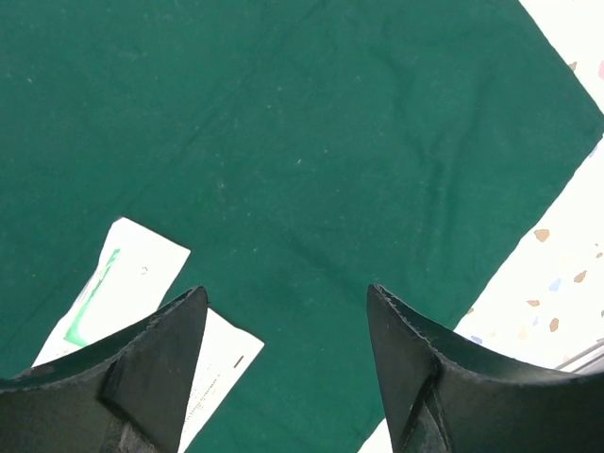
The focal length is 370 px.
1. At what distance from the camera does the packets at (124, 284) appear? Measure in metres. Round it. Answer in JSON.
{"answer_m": 0.27}
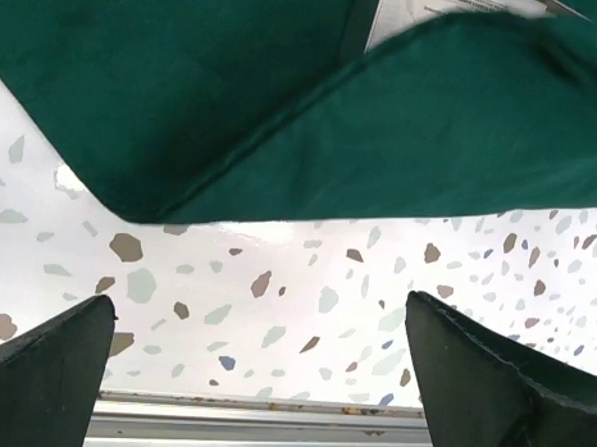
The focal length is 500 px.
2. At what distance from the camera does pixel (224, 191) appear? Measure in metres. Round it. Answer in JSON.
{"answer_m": 0.29}
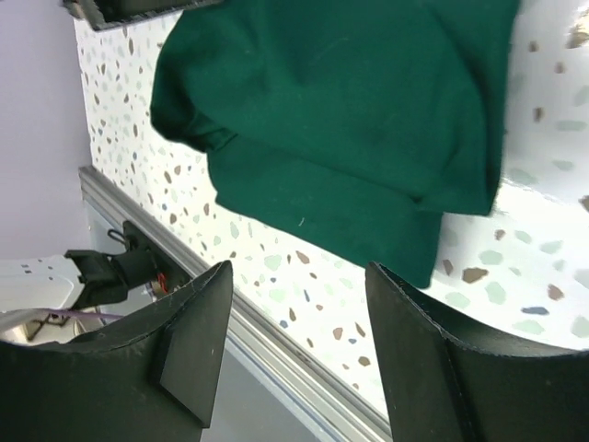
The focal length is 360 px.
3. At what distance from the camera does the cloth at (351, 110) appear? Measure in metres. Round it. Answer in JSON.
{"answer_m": 0.22}
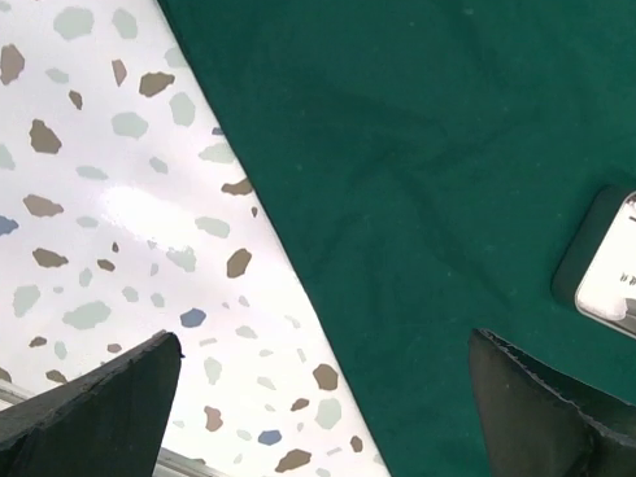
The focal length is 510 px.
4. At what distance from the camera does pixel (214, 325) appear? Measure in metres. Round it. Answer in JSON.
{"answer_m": 0.32}
